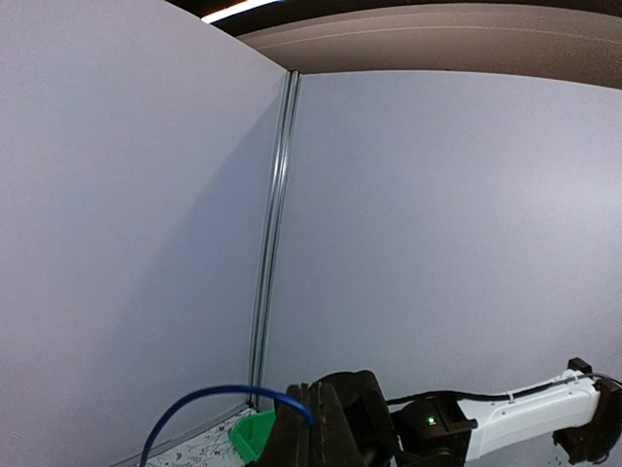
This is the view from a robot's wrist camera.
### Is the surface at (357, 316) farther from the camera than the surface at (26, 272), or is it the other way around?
surface at (357, 316)

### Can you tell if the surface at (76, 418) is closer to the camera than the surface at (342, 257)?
Yes.

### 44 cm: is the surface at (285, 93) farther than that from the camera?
Yes.

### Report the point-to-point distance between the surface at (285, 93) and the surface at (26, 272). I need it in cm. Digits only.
71.2

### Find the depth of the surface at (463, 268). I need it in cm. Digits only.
61.6

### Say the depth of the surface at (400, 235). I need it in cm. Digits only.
68.7

